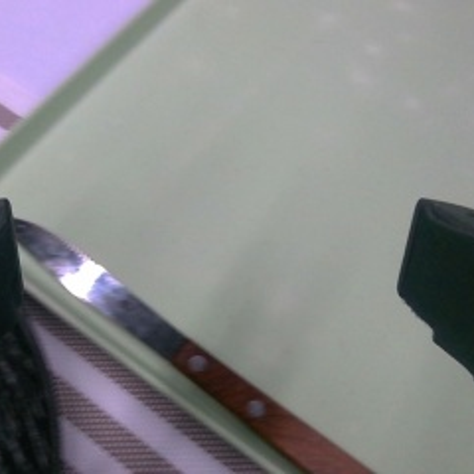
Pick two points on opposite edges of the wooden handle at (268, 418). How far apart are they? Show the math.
Actual size ≈ 1.2 cm
Edges: (258, 433), (278, 405)
Apparent size = √((278 - 258)² + (433 - 405)²) = 34 px
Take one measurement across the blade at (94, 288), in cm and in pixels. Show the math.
Actual size ≈ 1.6 cm
Edges: (85, 301), (106, 272)
Apparent size = √((106 - 85)² + (301 - 272)²) = 36 px
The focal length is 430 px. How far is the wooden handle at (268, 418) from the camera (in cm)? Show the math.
Distance = focal length × actual size / apparent size = 430 × 1.2 / 34 = 15.2 cm
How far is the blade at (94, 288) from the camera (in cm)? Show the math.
Distance = focal length × actual size / apparent size = 430 × 1.6 / 36 = 19.1 cm
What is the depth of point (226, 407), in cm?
16.5
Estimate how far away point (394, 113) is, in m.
0.236
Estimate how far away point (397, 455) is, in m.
0.165
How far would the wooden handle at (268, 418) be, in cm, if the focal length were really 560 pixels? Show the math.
Distance = focal length × actual size / apparent size = 560 × 1.2 / 34 = 19.8 cm
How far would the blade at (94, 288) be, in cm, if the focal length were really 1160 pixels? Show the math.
Distance = focal length × actual size / apparent size = 1160 × 1.6 / 36 = 51.6 cm
